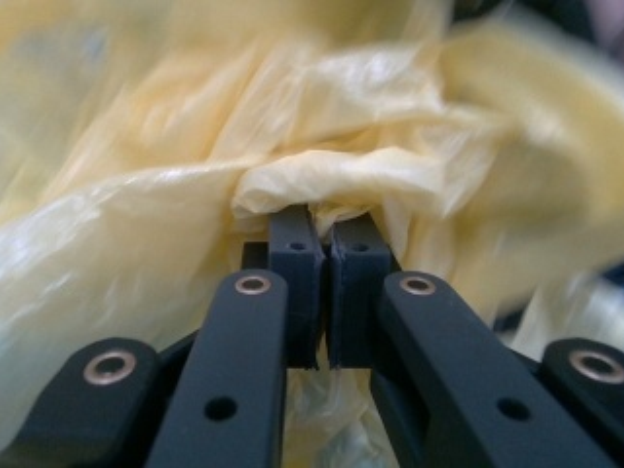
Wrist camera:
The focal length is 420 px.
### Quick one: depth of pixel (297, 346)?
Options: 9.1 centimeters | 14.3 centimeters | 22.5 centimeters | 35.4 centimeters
9.1 centimeters

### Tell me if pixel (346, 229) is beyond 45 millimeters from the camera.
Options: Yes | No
Yes

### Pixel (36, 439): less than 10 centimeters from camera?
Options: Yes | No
Yes

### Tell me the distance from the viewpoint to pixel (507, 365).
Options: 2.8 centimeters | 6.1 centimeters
6.1 centimeters

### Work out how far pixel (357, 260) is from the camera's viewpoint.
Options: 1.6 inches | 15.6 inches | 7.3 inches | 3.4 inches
3.4 inches

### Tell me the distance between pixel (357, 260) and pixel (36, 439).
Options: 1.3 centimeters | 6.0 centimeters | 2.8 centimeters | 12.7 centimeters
6.0 centimeters

